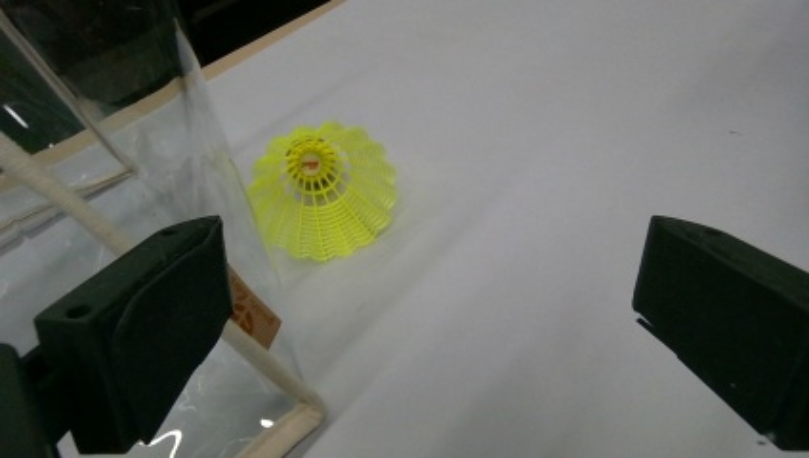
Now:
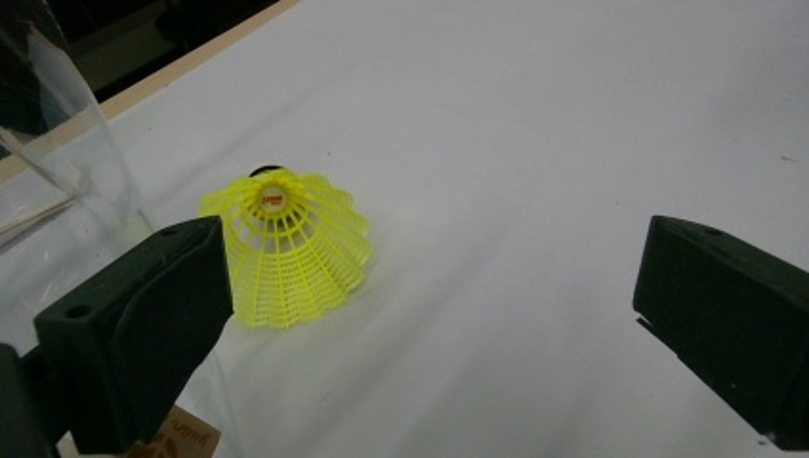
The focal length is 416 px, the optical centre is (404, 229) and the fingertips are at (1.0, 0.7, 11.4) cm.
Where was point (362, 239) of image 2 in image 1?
[389, 187]
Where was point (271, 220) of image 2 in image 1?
[309, 181]
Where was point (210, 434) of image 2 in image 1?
[275, 319]
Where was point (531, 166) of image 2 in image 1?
[529, 141]
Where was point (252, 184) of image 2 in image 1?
[294, 150]
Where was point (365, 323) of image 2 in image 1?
[391, 256]
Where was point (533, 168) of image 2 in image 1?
[530, 142]
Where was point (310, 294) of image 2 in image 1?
[343, 237]
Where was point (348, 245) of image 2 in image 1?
[376, 195]
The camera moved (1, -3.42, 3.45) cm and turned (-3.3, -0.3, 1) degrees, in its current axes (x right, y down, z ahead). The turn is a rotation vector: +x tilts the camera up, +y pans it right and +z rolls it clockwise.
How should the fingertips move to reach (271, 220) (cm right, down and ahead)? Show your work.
In image 1: (309, 181)
Lens distortion: small
With the camera's turn undone = (309, 181) rotated by (3.3, 0.3, -1) degrees = (309, 158)
Parallax in y = 158 - 220 = -62 px
Pixels from centre = 158 - 229 = -71 px
Depth = (focal length * move down - pixels from centre * move ahead) / parallax = (416 * (-3.42) - (-71) * 3.45) / (-62) = (-1422.72 - (-244.95)) / (-62) = -1177.77 / (-62) = 19.0 cm
Right of the camera = (x - centre x) * depth / focal length = (271 - 404) * 19.0 / 416 = -6.1 cm
Down from the camera = (y - centre y) * depth / focal length = (220 - 229) * 19.0 / 416 = -0.4 cm
From the fingertips = (right, down, depth) - fingertips = (-6.1, -0.4, 19.0) - (1.0, 0.7, 11.4) = (-7.1, -1.1, 7.6) cm
Between the fingers? no
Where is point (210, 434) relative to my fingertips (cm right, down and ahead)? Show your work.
In image 1: (275, 319)
Lens distortion: small
With the camera's turn undone = (275, 319) rotated by (3.3, 0.3, -1) degrees = (280, 296)
Parallax in y = 296 - 434 = -138 px
Pixels from centre = 296 - 229 = 67 px
Depth = (focal length * move down - pixels from centre * move ahead) / parallax = (416 * (-3.42) - 67 * 3.45) / (-138) = (-1422.72 - 231.15) / (-138) = -1653.87 / (-138) = 12.0 cm
Right of the camera = (x - centre x) * depth / focal length = (210 - 404) * 12.0 / 416 = -5.6 cm
Down from the camera = (y - centre y) * depth / focal length = (434 - 229) * 12.0 / 416 = 5.9 cm
From the fingertips = (right, down, depth) - fingertips = (-5.6, 5.9, 12.0) - (1.0, 0.7, 11.4) = (-6.6, 5.2, 0.6) cm
Between the fingers? no
